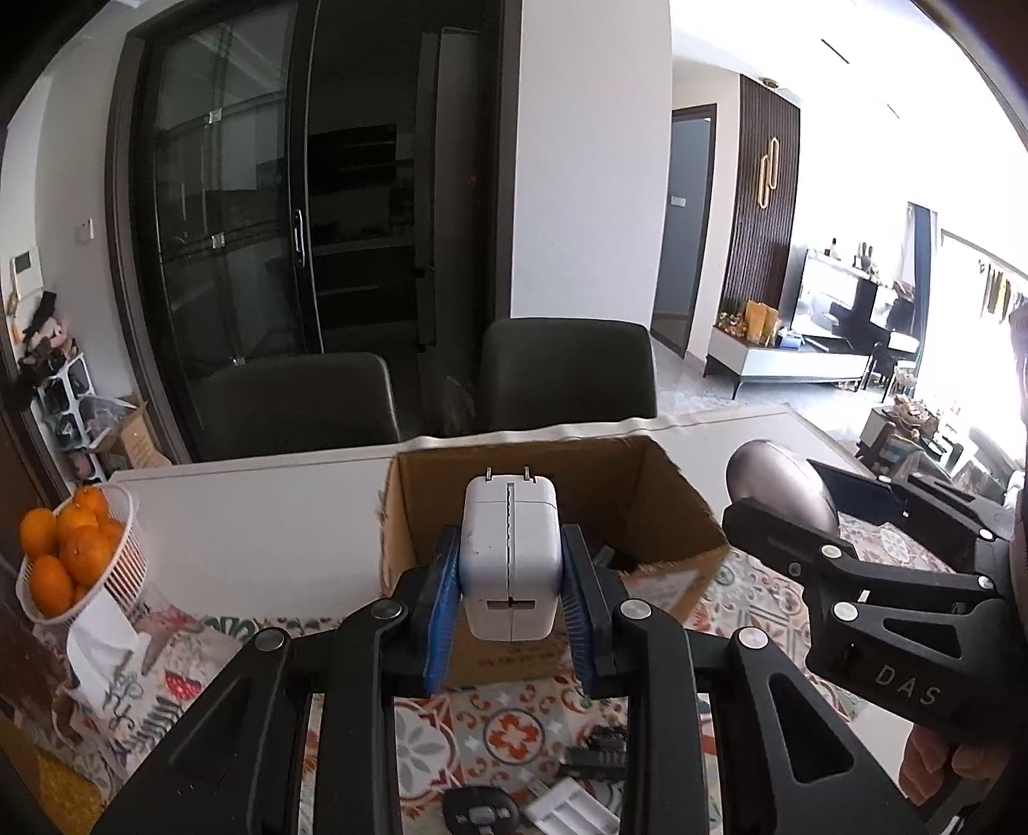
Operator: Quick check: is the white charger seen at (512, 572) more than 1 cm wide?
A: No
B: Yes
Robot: B
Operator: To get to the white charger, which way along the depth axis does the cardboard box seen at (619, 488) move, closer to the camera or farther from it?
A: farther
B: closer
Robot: B
